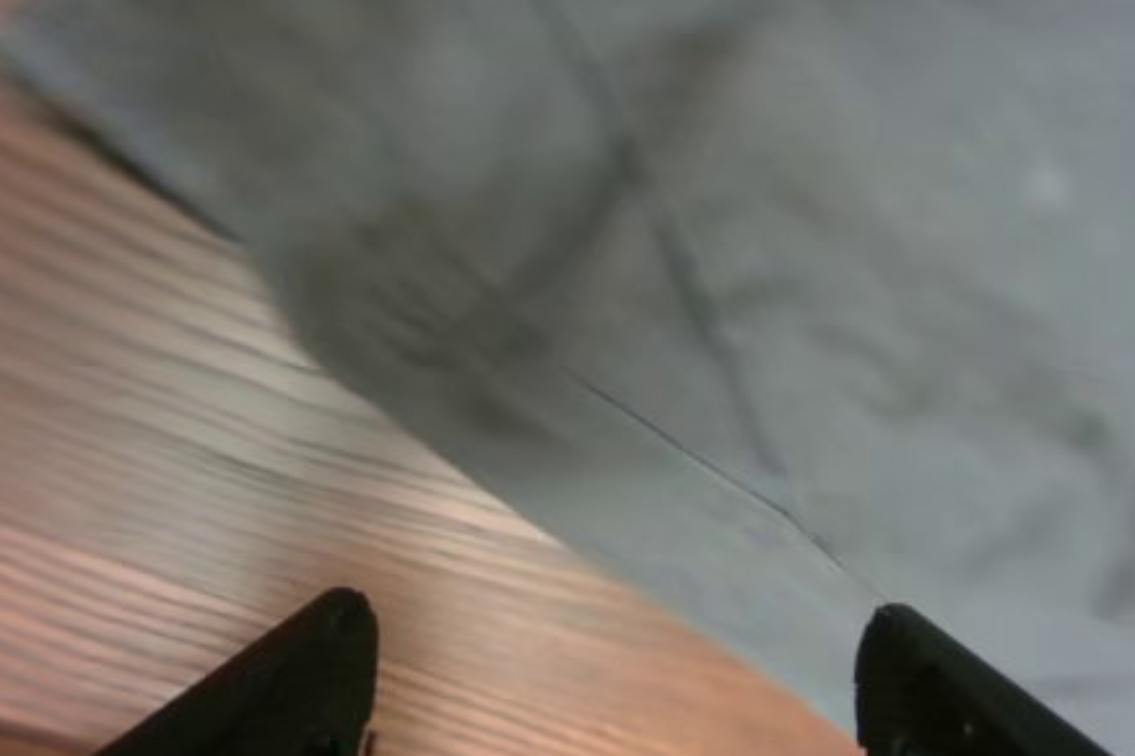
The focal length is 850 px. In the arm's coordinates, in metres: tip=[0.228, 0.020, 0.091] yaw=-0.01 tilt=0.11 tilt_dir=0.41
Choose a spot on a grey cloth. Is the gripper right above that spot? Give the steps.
Grey cloth: at (837, 203)
Spot straight below the gripper: (578, 338)
Gap right in the picture ~ 0.053 m
Gap up in the picture ~ 0.027 m
Picture right, in the arm's axes = (cos(yaw), sin(yaw)) = (cos(-0.01), sin(-0.01)) = (1.000, -0.010)
Picture up, in the arm's axes = (-sin(yaw), cos(yaw)) = (0.010, 1.000)
Move = gap right * picture right + gap up * picture up = 0.053 * (1.000, -0.010) + 0.027 * (0.010, 1.000) = (0.053, 0.026) m
Target = tip + move = (0.228, 0.020) + (0.053, 0.026) = (0.281, 0.046) m
Distance to move = sqrt(0.053**2 + 0.026**2) = 0.059 m
Lined up (within 0.02 m)? 0.059 >= 0.02, so no
